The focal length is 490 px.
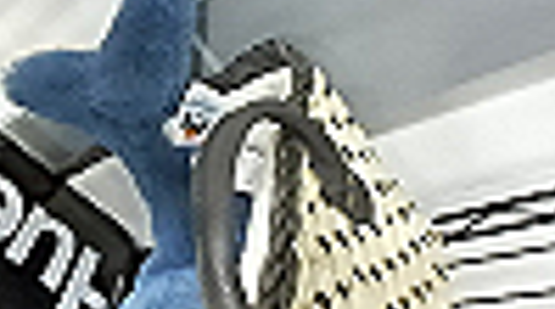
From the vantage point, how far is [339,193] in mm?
235

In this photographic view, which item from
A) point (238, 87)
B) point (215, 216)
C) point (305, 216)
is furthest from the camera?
point (238, 87)

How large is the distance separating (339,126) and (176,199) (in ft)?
0.356

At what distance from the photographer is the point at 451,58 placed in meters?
0.301

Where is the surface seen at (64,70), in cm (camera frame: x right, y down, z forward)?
(-13.6, -5.4, 29.6)

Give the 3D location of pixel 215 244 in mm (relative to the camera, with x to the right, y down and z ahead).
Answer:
(-18, 26, 143)

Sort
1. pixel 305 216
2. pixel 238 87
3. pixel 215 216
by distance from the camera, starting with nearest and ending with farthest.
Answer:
pixel 215 216
pixel 305 216
pixel 238 87

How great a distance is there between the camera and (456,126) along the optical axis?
0.382 metres

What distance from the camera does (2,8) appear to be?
0.378 m

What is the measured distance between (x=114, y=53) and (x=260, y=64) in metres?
0.086

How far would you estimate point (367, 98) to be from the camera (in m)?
0.326

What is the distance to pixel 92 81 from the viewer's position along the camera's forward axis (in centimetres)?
28.9

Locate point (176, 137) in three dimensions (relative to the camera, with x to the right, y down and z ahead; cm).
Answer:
(-6.3, -1.1, 30.0)

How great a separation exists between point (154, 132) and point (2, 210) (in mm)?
132

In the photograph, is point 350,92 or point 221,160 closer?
point 221,160

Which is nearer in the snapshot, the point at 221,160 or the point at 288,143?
the point at 221,160

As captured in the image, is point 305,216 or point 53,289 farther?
point 53,289

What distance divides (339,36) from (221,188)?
7.07 inches

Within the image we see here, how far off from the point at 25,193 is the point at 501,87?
34.5 centimetres

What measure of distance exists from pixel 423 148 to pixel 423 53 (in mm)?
117

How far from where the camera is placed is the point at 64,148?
0.391 m

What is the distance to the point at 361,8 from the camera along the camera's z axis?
28.8 centimetres

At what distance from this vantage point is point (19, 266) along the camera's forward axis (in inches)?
12.46
